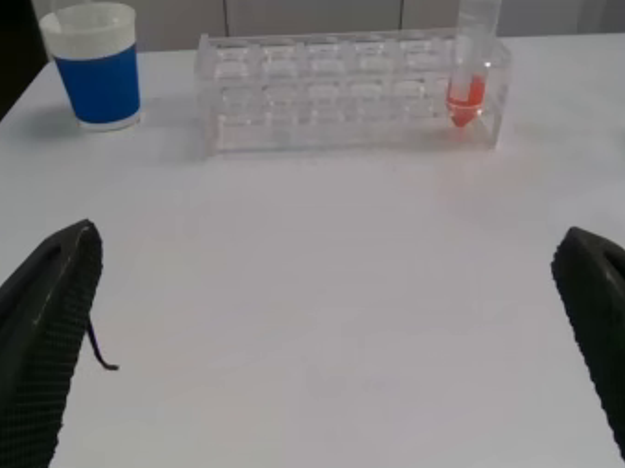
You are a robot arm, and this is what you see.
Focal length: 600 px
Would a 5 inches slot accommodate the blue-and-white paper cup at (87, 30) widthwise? yes
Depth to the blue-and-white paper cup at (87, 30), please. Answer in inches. 20.3 inches
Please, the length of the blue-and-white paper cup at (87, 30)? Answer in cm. 11.0 centimetres
